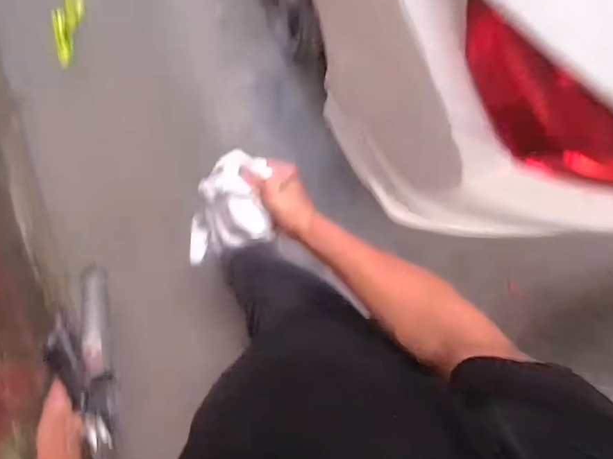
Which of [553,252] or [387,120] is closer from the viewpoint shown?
[387,120]

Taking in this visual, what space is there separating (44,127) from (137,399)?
1.017m

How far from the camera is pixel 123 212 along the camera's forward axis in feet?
5.292

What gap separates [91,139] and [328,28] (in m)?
0.968

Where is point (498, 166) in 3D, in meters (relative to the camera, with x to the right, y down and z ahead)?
(0.276, -0.091, 0.714)

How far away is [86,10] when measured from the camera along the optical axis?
4.628ft

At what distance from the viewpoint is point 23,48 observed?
136.9 centimetres

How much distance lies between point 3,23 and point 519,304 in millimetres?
1937

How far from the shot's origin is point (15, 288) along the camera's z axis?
1.491 metres

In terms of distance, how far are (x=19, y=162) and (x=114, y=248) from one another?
1.606ft

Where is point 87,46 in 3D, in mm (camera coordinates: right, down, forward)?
(-733, -611, 1418)

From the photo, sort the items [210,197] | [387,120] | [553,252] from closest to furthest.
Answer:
[210,197] → [387,120] → [553,252]

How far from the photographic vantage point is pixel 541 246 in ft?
4.996

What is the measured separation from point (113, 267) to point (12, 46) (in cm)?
81.9

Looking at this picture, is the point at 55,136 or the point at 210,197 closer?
the point at 210,197

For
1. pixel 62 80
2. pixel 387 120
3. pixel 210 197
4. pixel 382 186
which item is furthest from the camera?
pixel 62 80

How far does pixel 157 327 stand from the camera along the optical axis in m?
1.641

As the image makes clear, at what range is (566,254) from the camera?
1.524 meters

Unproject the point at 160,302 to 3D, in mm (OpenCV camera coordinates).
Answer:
(-573, 286, 1660)

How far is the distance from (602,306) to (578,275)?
0.434 ft

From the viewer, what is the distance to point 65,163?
57.04 inches

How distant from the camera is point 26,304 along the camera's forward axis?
1.538 metres

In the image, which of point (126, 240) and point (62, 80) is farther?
point (126, 240)
